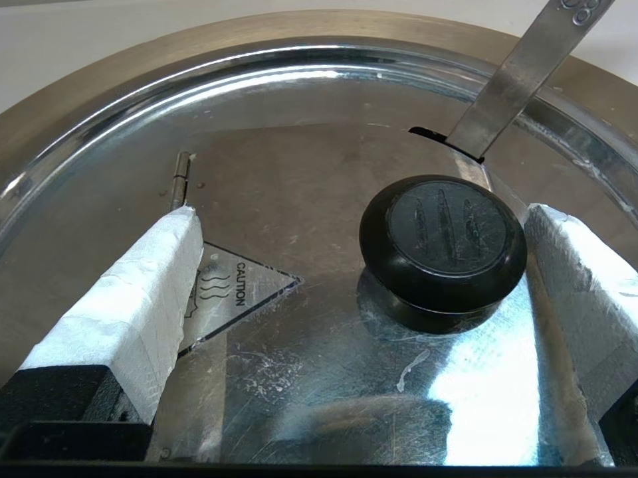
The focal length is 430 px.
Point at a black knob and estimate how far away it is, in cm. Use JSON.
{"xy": [443, 248], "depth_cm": 10.8}
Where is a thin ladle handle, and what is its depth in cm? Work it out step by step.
Position in the image: (520, 73)
Opposite edges: (509, 54), (544, 83)
Size in the image = sqrt((544 - 509)^2 + (83 - 54)^2) = 45 px
True size: about 1.5 cm
Distance = focal length * true size / size in the image = 430 * 1.5 / 45 = 14.3 cm
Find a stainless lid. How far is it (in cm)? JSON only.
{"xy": [313, 159], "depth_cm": 15.6}
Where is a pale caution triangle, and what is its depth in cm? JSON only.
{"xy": [240, 295], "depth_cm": 12.5}
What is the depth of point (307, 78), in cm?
18.6
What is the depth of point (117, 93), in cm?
17.1
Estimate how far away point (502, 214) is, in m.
0.113
